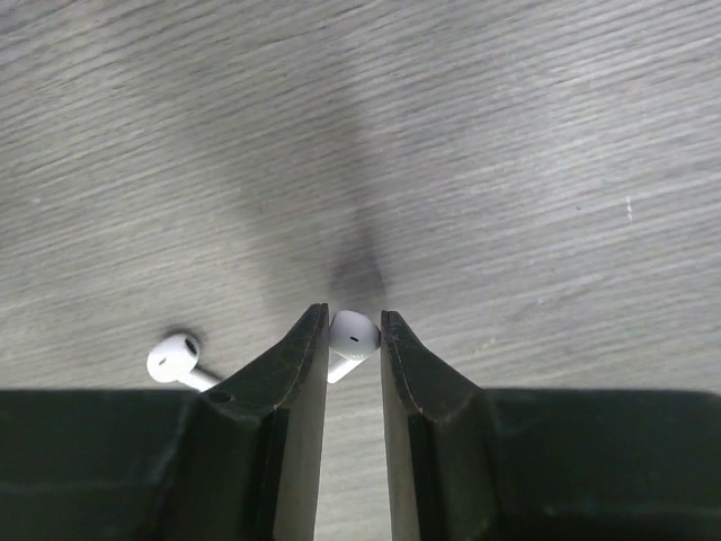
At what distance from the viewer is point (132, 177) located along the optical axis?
0.463 ft

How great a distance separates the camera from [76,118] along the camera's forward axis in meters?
0.134

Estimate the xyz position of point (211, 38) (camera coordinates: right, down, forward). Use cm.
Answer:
(-4.2, -6.5, 12.2)

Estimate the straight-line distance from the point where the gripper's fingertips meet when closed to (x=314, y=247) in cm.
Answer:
2.9

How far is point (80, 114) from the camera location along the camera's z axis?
0.436 feet

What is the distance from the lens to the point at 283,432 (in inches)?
2.83

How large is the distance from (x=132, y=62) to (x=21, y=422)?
124 mm

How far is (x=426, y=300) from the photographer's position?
15.6 centimetres

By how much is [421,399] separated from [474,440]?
31 millimetres

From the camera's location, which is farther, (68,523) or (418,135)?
(418,135)

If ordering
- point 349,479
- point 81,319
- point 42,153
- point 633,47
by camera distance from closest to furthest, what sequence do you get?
point 633,47 < point 42,153 < point 81,319 < point 349,479

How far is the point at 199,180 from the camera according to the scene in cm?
14.1

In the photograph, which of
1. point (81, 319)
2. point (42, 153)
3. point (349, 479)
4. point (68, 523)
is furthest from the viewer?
point (349, 479)

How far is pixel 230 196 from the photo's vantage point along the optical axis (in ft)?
0.467

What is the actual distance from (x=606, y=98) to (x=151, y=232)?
14.8cm

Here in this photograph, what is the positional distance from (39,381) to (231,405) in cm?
16.2

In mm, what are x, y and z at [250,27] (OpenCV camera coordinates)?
(-31, -67, 120)

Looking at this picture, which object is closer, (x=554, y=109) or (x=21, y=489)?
(x=21, y=489)

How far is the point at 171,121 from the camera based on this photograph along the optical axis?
0.133 m

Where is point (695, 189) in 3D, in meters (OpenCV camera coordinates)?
(0.103, -0.025, 0.134)

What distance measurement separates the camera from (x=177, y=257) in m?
0.153

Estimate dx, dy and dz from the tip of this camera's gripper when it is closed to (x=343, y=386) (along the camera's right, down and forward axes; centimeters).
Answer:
(-0.5, 2.8, 2.6)

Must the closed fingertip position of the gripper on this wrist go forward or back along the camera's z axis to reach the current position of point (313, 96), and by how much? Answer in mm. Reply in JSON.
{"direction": "back", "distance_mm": 22}

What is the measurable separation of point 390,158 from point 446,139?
0.058 feet

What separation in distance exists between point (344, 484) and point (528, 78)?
0.179 m

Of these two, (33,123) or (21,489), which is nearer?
(21,489)

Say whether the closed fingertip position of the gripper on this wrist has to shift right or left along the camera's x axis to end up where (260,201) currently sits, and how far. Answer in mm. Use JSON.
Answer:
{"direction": "left", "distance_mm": 30}
